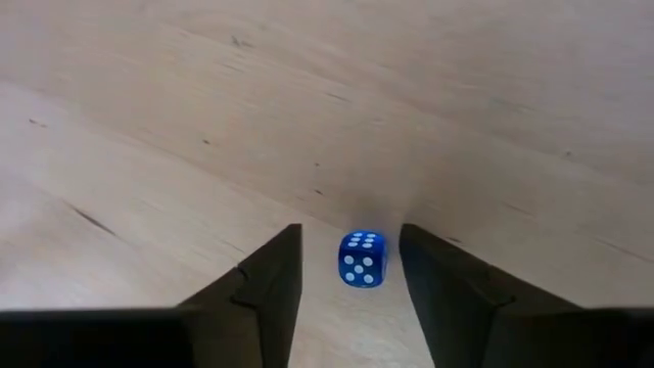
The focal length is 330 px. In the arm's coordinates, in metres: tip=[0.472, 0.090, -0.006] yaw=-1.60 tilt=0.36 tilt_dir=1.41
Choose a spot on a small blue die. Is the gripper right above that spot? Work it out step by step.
Small blue die: pixel (362, 250)
Going straight down, the gripper lands at: (357, 238)
Offset right in the picture ≈ 0.005 m
Offset up in the picture ≈ 0.002 m
Picture right, in the arm's axes = (cos(yaw), sin(yaw)) = (cos(-1.60), sin(-1.60)) = (-0.029, -1.000)
Picture up, in the arm's axes = (-sin(yaw), cos(yaw)) = (1.000, -0.029)
Move = offset right × picture right + offset up × picture up = 0.005 × (-0.029, -1.000) + 0.002 × (1.000, -0.029) = (0.002, -0.005) m
New position = tip + move = (0.472, 0.090) + (0.002, -0.005) = (0.474, 0.085) m
Length of the move = √(0.002² + (-0.005)²) = 0.005 m
Lined up (within 0.02 m)? 0.005 < 0.02, so yes
